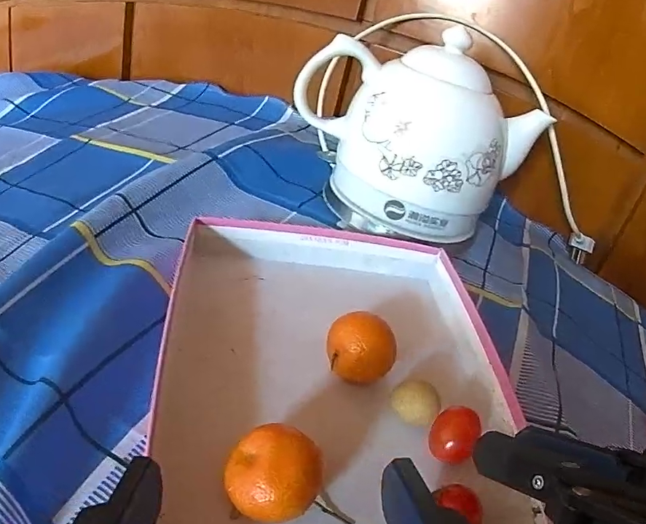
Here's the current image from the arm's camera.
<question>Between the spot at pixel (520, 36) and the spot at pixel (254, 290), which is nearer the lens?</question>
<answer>The spot at pixel (254, 290)</answer>
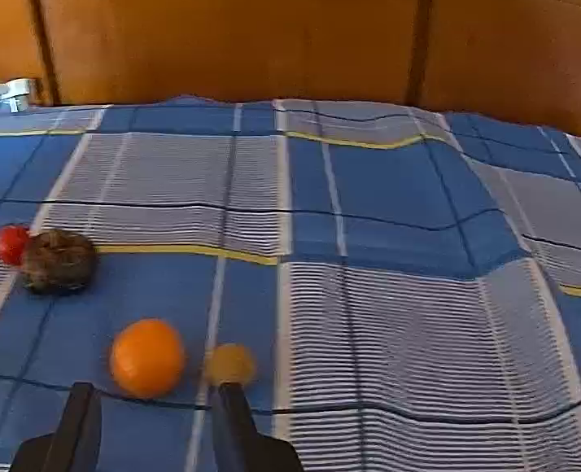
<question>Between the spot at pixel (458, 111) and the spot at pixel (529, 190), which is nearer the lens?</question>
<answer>The spot at pixel (529, 190)</answer>
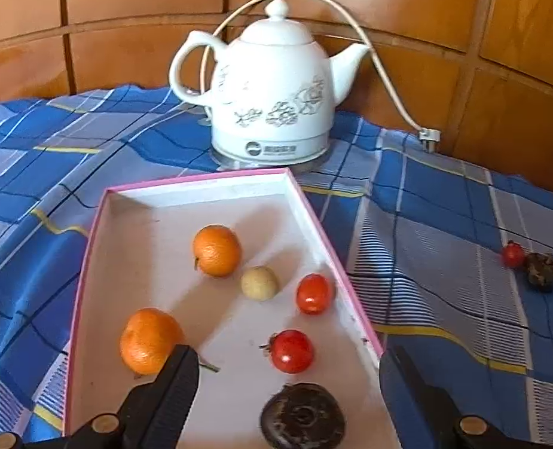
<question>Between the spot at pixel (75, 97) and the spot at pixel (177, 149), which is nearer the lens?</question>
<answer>The spot at pixel (177, 149)</answer>
